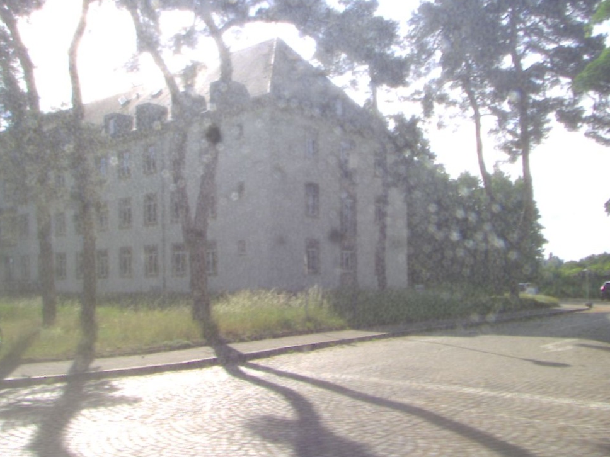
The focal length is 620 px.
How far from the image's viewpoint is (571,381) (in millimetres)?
9621

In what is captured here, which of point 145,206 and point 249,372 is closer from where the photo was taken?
point 249,372

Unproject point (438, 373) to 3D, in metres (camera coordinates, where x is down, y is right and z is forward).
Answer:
(2.38, 2.27, 10.43)

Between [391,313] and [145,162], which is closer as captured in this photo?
[391,313]

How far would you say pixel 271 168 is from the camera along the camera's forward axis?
37.3 meters

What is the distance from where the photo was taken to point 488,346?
14.7 m

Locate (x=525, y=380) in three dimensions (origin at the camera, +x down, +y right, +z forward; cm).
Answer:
(229, 345, 962)

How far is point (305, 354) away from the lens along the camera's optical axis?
13726 mm

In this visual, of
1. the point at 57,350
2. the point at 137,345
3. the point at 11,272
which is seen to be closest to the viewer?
the point at 57,350

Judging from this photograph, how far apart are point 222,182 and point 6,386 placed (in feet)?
98.9

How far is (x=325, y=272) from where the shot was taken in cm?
4099

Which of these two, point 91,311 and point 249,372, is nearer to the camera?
point 249,372

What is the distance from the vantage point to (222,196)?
130 feet

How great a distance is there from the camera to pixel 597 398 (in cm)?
821

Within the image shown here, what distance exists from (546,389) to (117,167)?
42.2m

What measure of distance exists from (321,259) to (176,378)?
30.7 m

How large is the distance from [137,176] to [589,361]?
3787 cm

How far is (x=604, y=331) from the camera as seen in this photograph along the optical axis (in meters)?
19.9

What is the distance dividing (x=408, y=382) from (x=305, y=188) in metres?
30.8

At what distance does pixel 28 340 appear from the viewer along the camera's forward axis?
13.3 m

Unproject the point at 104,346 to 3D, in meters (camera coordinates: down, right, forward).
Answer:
(2.47, -4.39, 13.24)

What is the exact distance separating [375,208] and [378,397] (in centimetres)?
3858

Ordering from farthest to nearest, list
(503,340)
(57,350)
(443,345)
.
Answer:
(503,340), (443,345), (57,350)
